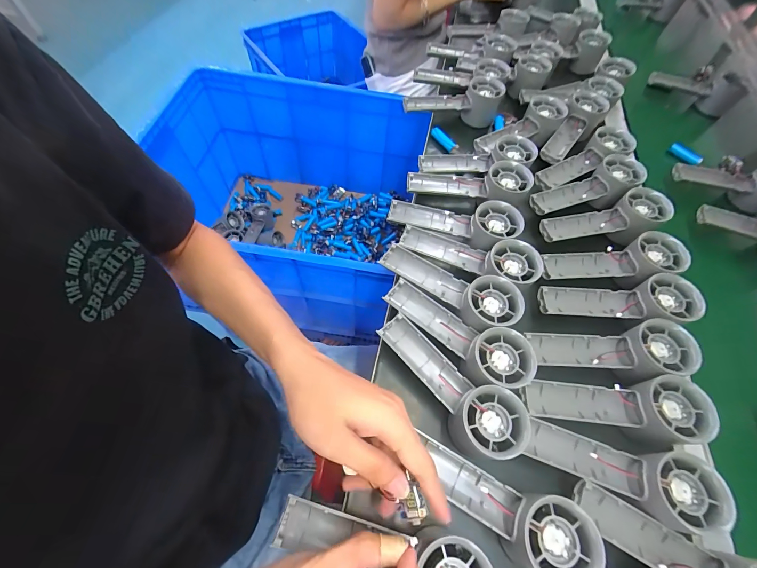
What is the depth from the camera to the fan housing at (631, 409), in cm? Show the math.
Opposite edges: (530, 414), (715, 407)
Physical size across the view ≈ 17.6 cm
Apparent size = √((715 - 530)² + (414 - 407)²) = 185 px
Focal length ≈ 320 px
Depth = focal length × physical size / apparent size = 320 × 17.6 / 185 = 30.4 cm
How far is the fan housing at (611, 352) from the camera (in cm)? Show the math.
Opposite edges: (537, 360), (698, 344)
Physical size across the view ≈ 16.8 cm
Apparent size = √((698 - 537)² + (360 - 344)²) = 162 px
Depth = focal length × physical size / apparent size = 320 × 16.8 / 162 = 33.2 cm
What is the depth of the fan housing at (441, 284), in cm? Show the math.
Opposite edges: (379, 262), (524, 307)
Physical size across the view ≈ 16.7 cm
Apparent size = √((524 - 379)² + (307 - 262)²) = 152 px
Depth = focal length × physical size / apparent size = 320 × 16.7 / 152 = 35.2 cm
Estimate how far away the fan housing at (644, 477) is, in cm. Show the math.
Opposite edges: (531, 432), (736, 514)
Physical size across the view ≈ 18.9 cm
Apparent size = √((736 - 531)² + (514 - 432)²) = 221 px
Depth = focal length × physical size / apparent size = 320 × 18.9 / 221 = 27.4 cm
